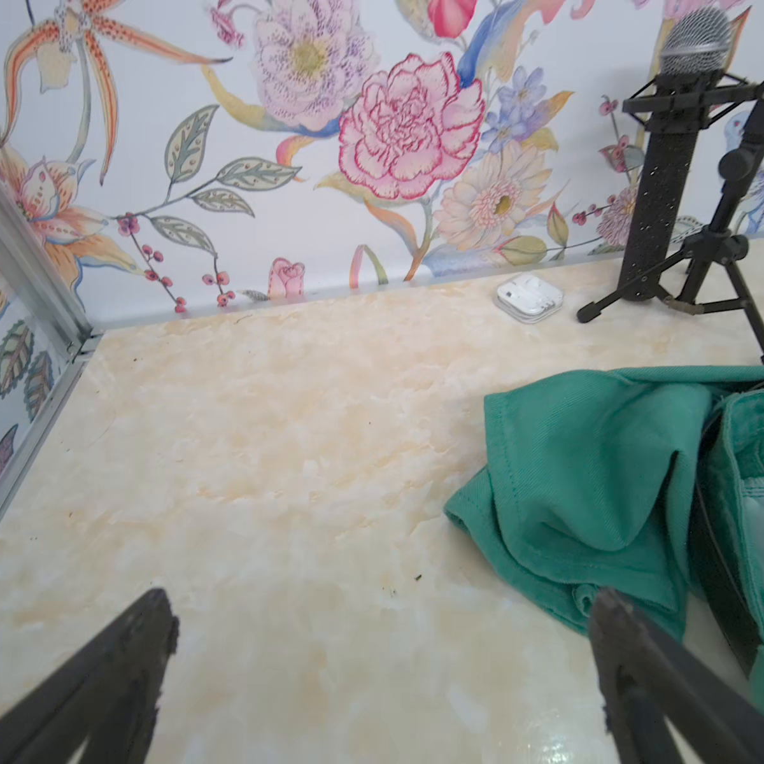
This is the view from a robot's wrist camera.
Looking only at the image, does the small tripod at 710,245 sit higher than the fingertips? Yes.
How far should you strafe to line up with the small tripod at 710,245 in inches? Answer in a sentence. The sideways correction needed to align the end effector with the small tripod at 710,245 is 11.5 inches to the right.
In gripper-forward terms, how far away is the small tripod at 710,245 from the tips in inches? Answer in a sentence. In the gripper's forward direction, the gap from the tips to the small tripod at 710,245 measures 12.8 inches.
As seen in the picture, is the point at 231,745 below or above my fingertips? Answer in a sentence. The point at 231,745 appears below the fingertips in the picture.
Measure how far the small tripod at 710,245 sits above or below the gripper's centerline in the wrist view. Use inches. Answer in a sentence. In the end effector's frame, the small tripod at 710,245's up/down displacement from the approach line is 0.4 inches up.
